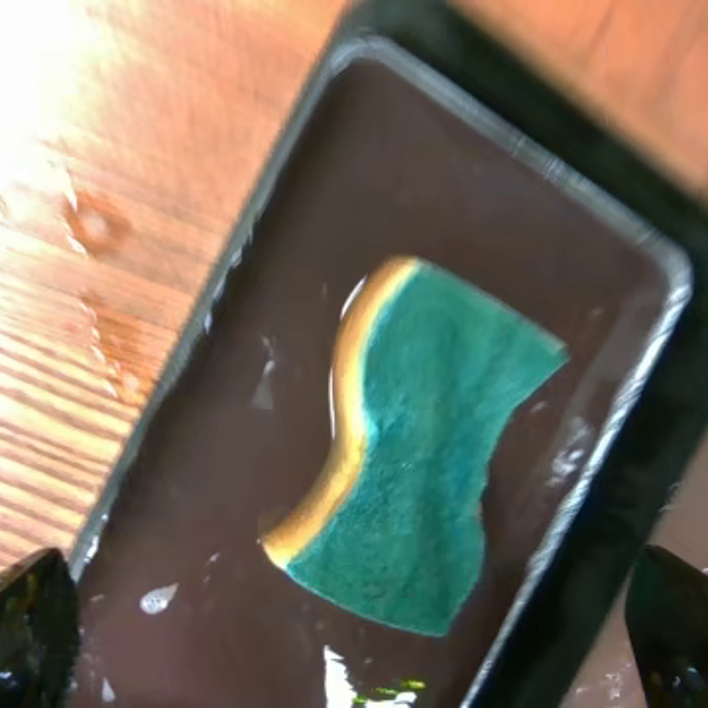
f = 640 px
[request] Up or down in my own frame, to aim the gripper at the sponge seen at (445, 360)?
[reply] down
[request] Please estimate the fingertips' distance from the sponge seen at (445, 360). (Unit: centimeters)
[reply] 11.9cm
